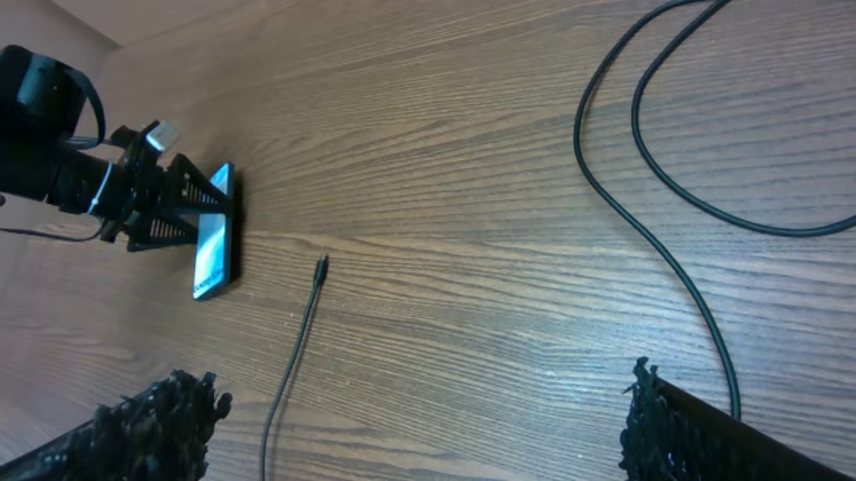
**Question:** How far is the fingertip position from the phone at 211,273?
**Answer:** 44.7 centimetres.

